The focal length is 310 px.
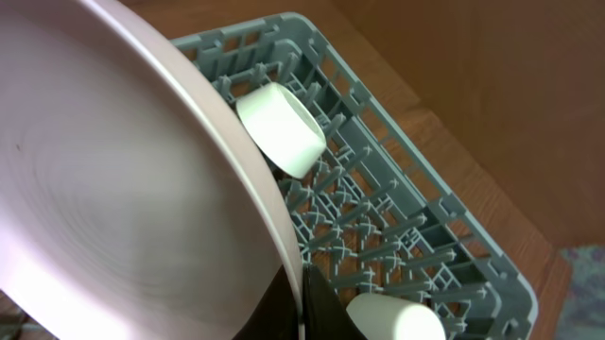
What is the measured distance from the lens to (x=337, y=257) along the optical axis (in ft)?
1.26

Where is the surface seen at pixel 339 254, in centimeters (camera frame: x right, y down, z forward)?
(5.0, 10.6, 38.0)

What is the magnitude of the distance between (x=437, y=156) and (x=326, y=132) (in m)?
0.26

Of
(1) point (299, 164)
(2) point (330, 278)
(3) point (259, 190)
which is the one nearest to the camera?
(3) point (259, 190)

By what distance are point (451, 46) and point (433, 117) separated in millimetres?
134

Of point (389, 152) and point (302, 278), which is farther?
point (389, 152)

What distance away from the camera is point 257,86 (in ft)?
1.45

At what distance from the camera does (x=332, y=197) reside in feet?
1.38

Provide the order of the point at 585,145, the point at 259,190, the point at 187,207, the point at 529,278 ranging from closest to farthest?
the point at 259,190 → the point at 187,207 → the point at 585,145 → the point at 529,278

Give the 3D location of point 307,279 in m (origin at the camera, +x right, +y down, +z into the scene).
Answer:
(0.002, 0.029, 0.081)

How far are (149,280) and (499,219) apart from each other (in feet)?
1.94

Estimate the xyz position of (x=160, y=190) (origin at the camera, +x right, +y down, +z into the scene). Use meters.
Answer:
(-0.046, 0.007, 0.102)

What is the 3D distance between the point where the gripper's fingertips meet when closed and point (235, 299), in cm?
3.6

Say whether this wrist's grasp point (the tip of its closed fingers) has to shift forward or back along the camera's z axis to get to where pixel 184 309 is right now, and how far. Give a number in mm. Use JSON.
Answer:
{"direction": "forward", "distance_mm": 37}

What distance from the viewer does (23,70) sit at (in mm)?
90

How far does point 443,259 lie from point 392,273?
3.14 inches

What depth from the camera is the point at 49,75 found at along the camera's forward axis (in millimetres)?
89

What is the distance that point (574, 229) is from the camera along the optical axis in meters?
0.52

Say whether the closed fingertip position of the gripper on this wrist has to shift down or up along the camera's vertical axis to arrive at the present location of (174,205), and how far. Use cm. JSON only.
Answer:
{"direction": "up", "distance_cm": 2.2}

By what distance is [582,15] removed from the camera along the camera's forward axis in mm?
391

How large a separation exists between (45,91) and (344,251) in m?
0.34

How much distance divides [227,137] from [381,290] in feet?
1.27

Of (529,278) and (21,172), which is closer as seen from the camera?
(21,172)

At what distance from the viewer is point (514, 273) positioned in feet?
1.24

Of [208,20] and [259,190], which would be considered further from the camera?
[208,20]

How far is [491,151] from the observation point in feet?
1.82

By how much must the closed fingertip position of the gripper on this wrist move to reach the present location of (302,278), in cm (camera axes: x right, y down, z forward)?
(0.1, -0.5, -1.1)
